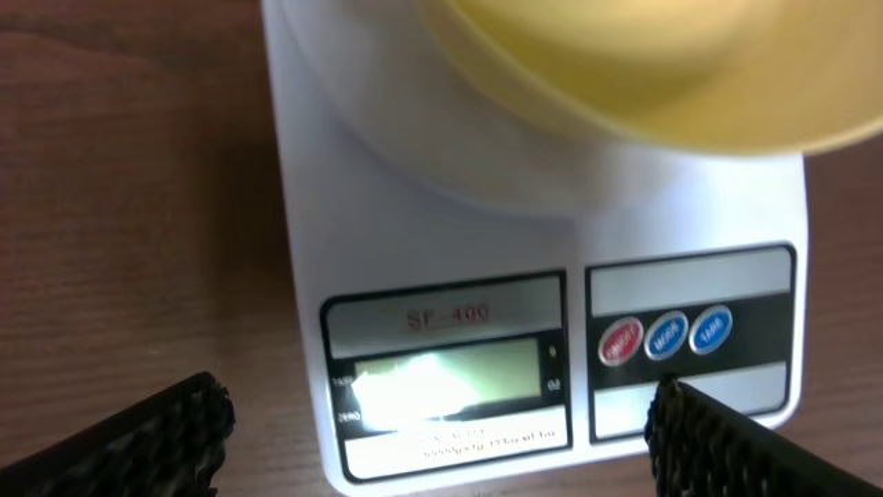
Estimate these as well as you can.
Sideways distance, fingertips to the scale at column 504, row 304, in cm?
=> 1.7 cm to the right.
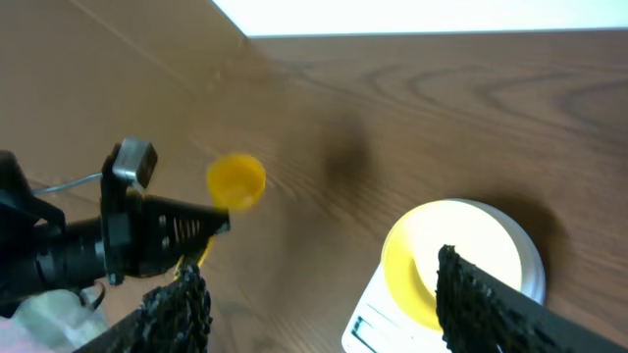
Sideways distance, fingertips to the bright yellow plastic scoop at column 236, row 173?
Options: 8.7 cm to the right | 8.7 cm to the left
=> 8.7 cm to the left
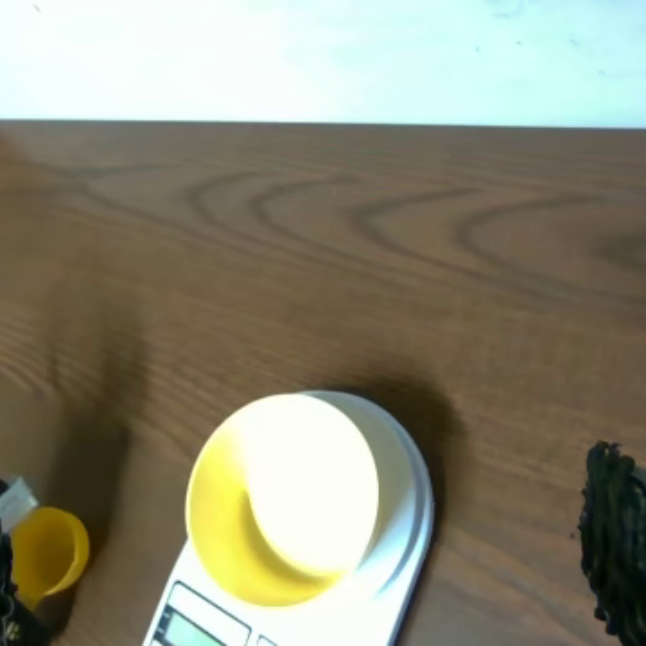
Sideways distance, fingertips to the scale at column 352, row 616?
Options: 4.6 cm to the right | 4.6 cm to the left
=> 4.6 cm to the right
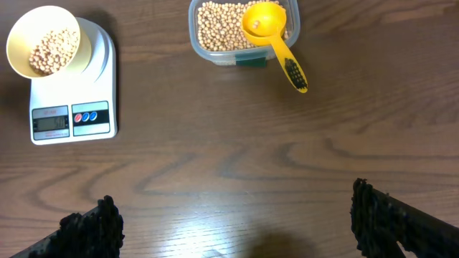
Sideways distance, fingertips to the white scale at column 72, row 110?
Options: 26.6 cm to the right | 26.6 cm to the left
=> 26.6 cm to the left
